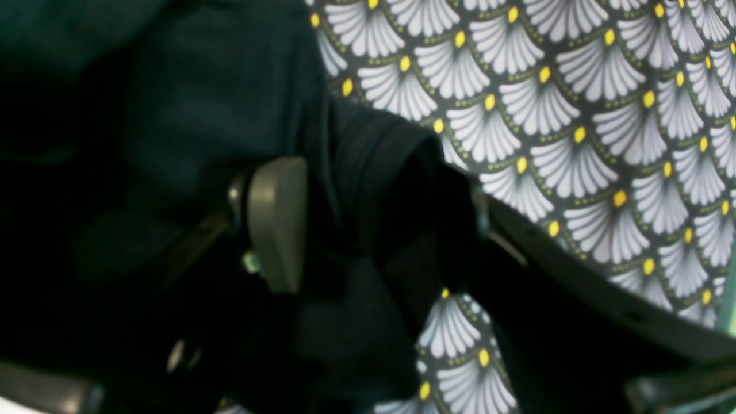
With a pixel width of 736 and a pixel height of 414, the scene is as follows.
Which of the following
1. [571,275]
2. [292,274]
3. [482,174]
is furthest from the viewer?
[482,174]

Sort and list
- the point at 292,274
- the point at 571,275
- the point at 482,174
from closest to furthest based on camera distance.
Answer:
the point at 571,275 → the point at 292,274 → the point at 482,174

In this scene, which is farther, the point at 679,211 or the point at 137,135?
the point at 679,211

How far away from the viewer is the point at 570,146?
0.129 m

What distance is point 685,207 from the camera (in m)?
0.133

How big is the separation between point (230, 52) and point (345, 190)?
5.8cm

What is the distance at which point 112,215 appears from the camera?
9.7cm

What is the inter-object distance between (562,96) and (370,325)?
0.119 metres

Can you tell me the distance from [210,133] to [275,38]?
3.8 cm

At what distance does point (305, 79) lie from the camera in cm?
10.6

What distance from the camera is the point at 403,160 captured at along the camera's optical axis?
10.0 centimetres

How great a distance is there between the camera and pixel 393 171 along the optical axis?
9.9cm

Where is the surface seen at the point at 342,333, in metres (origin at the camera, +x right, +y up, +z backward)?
(-0.008, -0.039, -0.096)

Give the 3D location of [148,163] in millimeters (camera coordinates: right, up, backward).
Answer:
(-68, 14, -97)

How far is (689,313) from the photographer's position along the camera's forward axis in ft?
0.428

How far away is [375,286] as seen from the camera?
0.101m

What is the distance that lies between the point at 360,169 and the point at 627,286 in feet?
0.394

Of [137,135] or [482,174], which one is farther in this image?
[482,174]

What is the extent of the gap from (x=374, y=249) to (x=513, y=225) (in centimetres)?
4.3

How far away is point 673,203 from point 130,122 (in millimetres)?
208

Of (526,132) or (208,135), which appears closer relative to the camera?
(208,135)

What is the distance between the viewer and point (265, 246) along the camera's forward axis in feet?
0.262

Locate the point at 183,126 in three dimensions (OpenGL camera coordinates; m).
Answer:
(-0.058, 0.025, -0.098)
